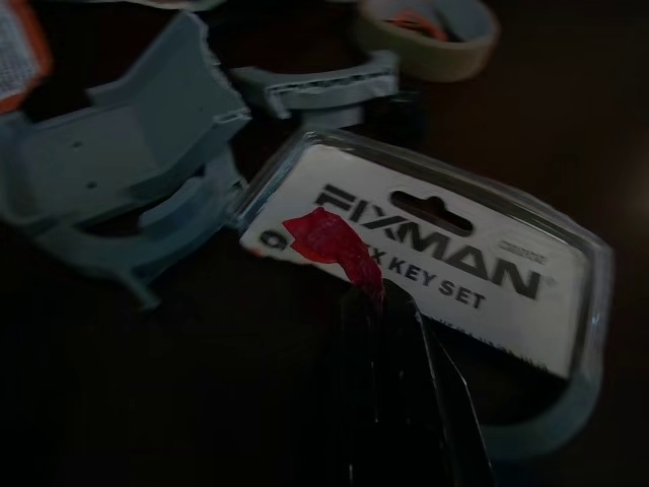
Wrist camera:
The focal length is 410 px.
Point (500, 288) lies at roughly 127mm from the camera.
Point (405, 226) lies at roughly 131mm from the camera.
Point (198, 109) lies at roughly 136mm from the camera.
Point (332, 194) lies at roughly 134mm from the camera.
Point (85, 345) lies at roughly 112mm from the camera.
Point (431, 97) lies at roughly 169mm from the camera.
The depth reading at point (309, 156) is 146mm.
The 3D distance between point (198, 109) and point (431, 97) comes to 93mm.
